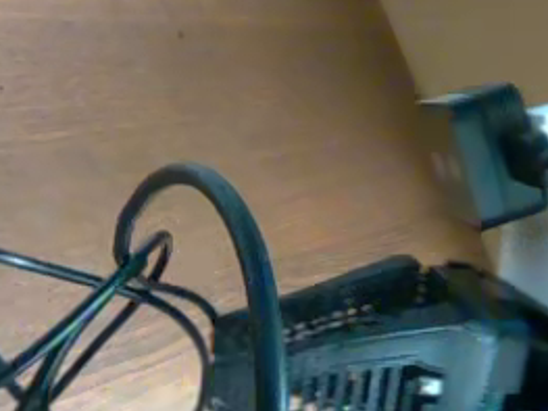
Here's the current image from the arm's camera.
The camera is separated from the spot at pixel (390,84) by 0.887 m.
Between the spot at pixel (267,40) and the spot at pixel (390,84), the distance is 0.229 m.
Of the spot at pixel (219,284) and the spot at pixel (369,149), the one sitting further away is the spot at pixel (369,149).
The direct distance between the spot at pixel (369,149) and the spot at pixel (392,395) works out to 0.624 m.
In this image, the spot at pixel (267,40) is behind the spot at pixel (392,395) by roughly 0.541 m.
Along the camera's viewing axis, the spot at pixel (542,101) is 0.838 m out.
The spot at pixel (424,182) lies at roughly 0.857 m from the camera.
